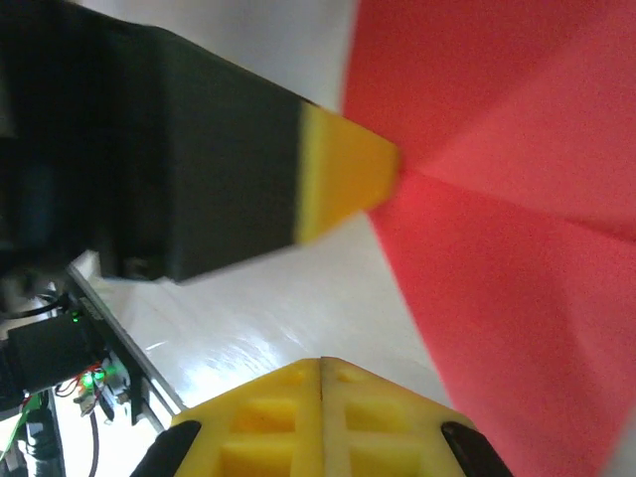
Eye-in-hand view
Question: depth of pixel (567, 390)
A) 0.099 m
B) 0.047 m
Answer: A) 0.099 m

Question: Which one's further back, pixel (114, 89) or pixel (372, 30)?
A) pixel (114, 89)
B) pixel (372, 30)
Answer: B) pixel (372, 30)

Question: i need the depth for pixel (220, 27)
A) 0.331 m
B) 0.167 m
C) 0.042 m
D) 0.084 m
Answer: B) 0.167 m

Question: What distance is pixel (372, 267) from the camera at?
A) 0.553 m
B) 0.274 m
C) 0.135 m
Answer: C) 0.135 m

